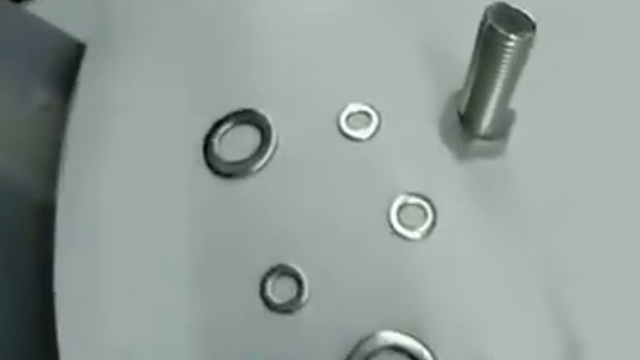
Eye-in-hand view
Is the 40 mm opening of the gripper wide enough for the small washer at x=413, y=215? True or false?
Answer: true
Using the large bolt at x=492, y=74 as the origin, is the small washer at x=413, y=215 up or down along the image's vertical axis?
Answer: down
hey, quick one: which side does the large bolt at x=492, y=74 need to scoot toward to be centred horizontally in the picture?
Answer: left
